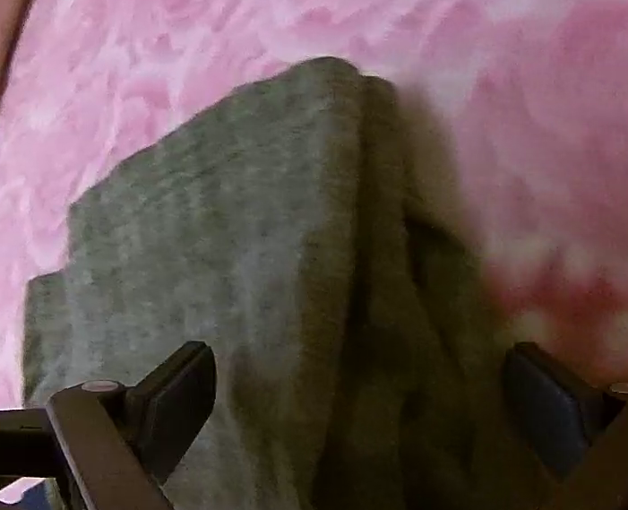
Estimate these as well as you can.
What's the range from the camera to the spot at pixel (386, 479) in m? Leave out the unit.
0.132

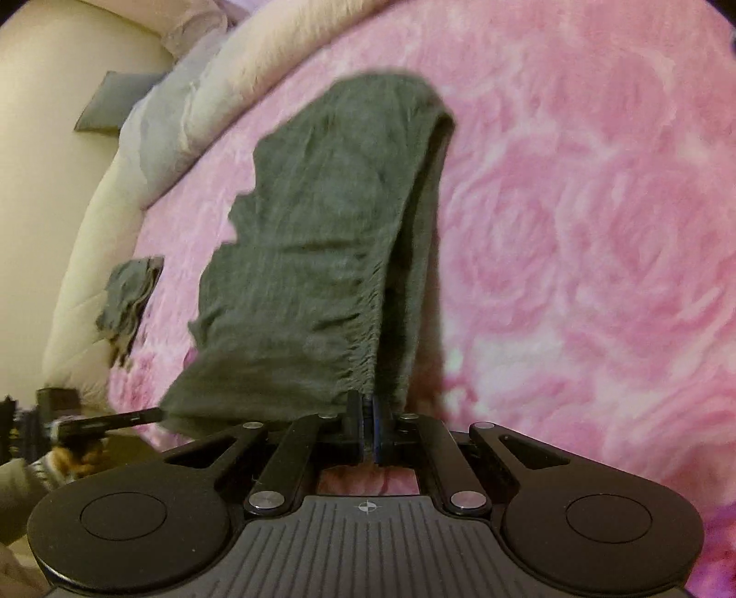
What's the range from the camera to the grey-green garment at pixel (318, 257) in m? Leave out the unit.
0.294

